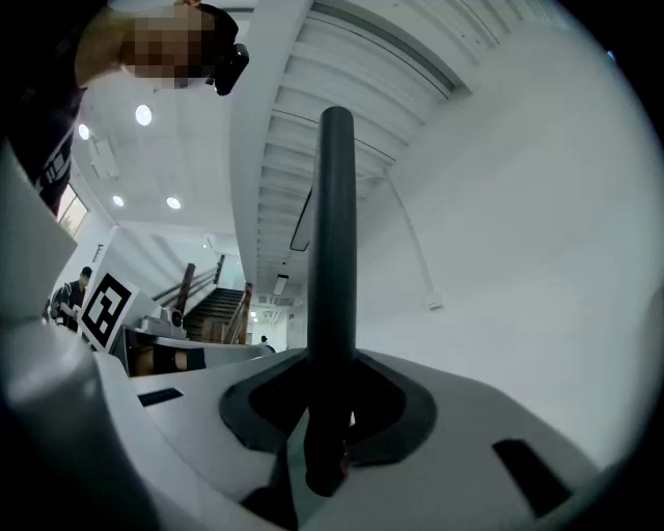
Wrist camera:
Question: Report the depth value at the spot at pixel (256, 163). (Unit: m)
Answer: 1.19 meters

Question: Need depth of the spot at pixel (187, 257) from the camera. (Unit: m)
Answer: 3.27 meters

Question: Let me know the depth of the spot at pixel (363, 338). (Unit: m)
Answer: 1.37 meters

Question: the depth at the spot at pixel (265, 289) (m)?
Answer: 4.41 meters

Question: Guess how far the spot at pixel (238, 218) is from the lens. (Unit: m)
Answer: 1.61 meters

